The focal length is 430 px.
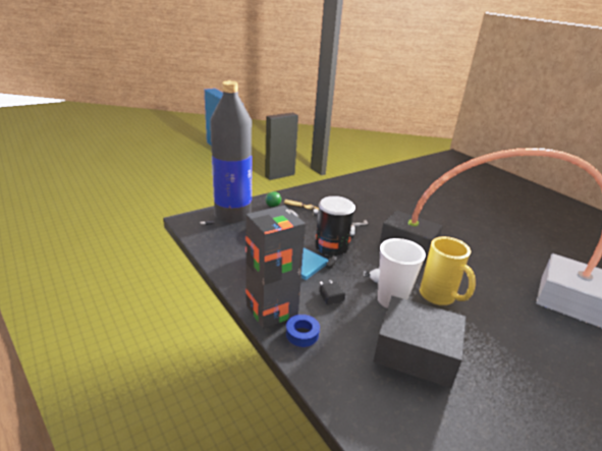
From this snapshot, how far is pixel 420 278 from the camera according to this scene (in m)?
0.87

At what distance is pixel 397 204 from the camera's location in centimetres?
114.3

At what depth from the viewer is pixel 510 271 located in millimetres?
908

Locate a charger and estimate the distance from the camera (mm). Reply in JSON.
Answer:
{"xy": [332, 292], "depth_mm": 776}

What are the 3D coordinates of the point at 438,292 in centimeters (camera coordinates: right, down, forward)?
(25.4, 12.4, 78.7)

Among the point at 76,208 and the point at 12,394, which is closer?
the point at 12,394

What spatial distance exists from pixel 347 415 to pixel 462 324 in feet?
0.76

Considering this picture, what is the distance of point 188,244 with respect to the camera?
3.010 ft

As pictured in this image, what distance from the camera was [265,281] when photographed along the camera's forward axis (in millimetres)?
667

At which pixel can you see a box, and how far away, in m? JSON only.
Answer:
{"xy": [274, 264], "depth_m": 0.660}

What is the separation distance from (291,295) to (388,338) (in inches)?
6.84

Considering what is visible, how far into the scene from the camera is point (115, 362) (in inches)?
64.50

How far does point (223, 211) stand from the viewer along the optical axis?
0.99 metres

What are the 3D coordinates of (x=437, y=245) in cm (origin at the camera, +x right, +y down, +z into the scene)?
(25.7, 3.8, 80.4)

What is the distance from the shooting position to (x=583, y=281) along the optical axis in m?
0.79

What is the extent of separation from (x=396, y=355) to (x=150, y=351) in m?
1.32

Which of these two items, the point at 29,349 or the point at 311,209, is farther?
the point at 29,349

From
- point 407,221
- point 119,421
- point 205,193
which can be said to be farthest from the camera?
point 205,193

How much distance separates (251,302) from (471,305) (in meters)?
0.41

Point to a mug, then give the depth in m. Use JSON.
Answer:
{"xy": [446, 272], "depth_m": 0.762}
